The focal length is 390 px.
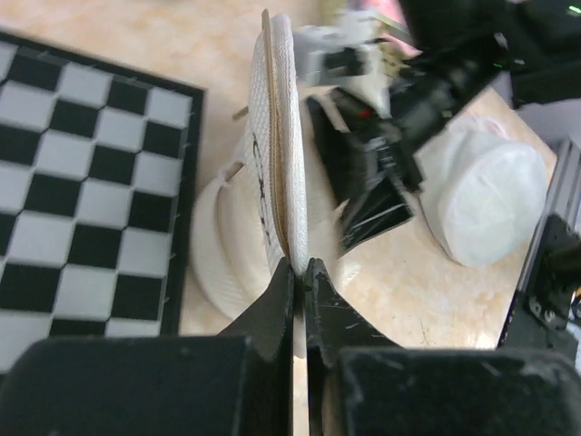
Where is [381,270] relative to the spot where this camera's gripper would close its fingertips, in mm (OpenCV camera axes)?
(96, 39, 284)

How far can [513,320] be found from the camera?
0.488 m

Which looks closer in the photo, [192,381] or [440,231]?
[192,381]

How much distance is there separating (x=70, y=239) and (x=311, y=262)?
23.2 cm

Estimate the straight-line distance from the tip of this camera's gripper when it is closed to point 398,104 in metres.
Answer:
0.185

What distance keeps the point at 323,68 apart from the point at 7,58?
0.885ft

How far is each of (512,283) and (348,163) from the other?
0.362 meters

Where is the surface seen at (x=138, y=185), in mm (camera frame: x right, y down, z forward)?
(-127, -27, 331)

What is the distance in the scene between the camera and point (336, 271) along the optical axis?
0.352 m

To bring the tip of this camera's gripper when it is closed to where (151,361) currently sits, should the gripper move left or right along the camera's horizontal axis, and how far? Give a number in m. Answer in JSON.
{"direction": "left", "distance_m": 0.017}

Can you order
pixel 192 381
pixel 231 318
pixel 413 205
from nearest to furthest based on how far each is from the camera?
pixel 192 381 < pixel 231 318 < pixel 413 205

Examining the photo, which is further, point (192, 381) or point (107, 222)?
point (107, 222)

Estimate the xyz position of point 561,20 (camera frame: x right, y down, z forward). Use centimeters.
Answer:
(17.1, -12.5, 23.9)

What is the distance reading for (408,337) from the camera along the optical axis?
0.416m

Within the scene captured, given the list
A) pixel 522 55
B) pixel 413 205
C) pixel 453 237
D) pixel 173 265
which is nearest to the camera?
pixel 522 55

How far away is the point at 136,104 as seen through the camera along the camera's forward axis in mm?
358

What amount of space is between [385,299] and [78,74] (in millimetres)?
366

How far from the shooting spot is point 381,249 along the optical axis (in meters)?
0.443

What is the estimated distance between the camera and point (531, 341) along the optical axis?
0.487m

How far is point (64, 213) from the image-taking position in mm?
299

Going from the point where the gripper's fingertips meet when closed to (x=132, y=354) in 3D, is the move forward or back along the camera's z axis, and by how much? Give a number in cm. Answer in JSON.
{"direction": "back", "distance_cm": 11.6}

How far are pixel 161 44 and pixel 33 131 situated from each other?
0.562ft

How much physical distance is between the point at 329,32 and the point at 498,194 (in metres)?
0.304

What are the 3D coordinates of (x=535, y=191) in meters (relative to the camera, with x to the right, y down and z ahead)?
(0.297, -0.033, 0.463)

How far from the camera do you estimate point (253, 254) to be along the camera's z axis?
0.273 meters

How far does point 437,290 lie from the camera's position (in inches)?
17.91

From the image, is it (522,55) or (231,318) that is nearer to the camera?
(522,55)
